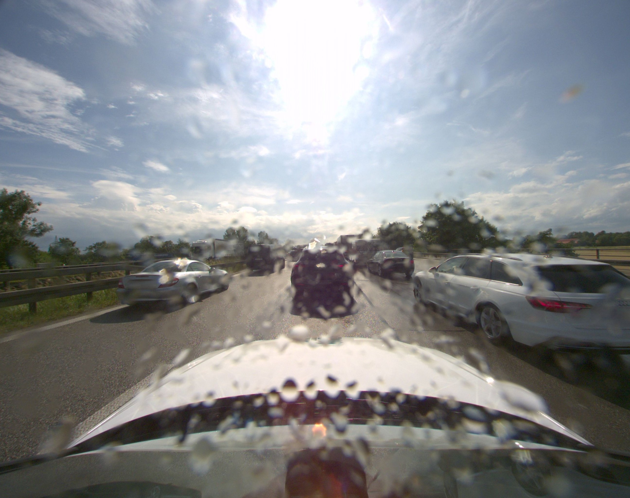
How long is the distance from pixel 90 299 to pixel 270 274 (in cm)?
908

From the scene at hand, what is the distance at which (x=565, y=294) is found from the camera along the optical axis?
2.89 m

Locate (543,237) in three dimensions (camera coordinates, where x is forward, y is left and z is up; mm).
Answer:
(27893, -26567, 1150)

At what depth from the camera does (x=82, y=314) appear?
5.94 meters

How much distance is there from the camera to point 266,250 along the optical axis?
15.7 metres

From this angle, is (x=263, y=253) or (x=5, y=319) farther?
(x=263, y=253)

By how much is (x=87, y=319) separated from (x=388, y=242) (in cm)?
6340

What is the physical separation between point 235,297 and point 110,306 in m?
3.45

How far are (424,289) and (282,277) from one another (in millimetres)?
8543

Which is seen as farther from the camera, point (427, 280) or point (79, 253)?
point (79, 253)

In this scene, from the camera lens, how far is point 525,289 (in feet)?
10.8

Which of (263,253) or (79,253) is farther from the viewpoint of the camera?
(79,253)

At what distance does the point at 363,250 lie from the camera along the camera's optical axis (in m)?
19.8

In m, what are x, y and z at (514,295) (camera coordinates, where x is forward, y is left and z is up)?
(3.38, -2.79, -0.68)

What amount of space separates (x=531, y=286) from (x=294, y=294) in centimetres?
506

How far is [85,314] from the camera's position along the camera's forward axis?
6071 millimetres

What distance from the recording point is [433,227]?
38.6 meters

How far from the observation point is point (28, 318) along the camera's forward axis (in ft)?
17.5

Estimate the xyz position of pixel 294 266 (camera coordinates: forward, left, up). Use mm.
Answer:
(6716, 707, -537)

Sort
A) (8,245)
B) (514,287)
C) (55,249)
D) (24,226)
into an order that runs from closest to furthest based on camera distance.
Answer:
(514,287) < (8,245) < (24,226) < (55,249)

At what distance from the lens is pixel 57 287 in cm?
686

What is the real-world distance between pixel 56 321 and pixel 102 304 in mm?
1253

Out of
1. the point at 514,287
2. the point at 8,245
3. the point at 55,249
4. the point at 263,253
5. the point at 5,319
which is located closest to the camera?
the point at 514,287
